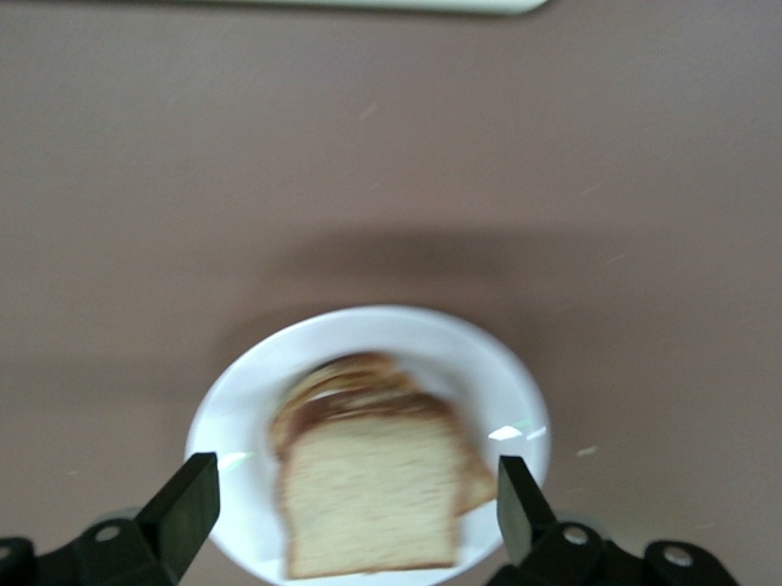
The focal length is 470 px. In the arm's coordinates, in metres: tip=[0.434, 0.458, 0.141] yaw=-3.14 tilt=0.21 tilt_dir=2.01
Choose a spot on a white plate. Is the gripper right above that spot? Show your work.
White plate: at (368, 343)
Spot straight below the gripper: (355, 337)
Gap right in the image ≈ 0.008 m
Gap up in the image ≈ -0.005 m
Image right, in the arm's axes = (cos(yaw), sin(yaw)) = (cos(-3.14), sin(-3.14)) = (-1.000, -0.002)
Image up, in the arm's axes = (-sin(yaw), cos(yaw)) = (0.002, -1.000)
Move = gap right × image right + gap up × image up = 0.008 × (-1.000, -0.002) + (-0.005) × (0.002, -1.000) = (-0.008, 0.005) m
New position = tip + move = (0.434, 0.458) + (-0.008, 0.005) = (0.426, 0.463) m
Distance to move = √((-0.008)² + 0.005²) = 0.009 m
Lined up (within 0.02 m)? 0.009 < 0.02, so yes
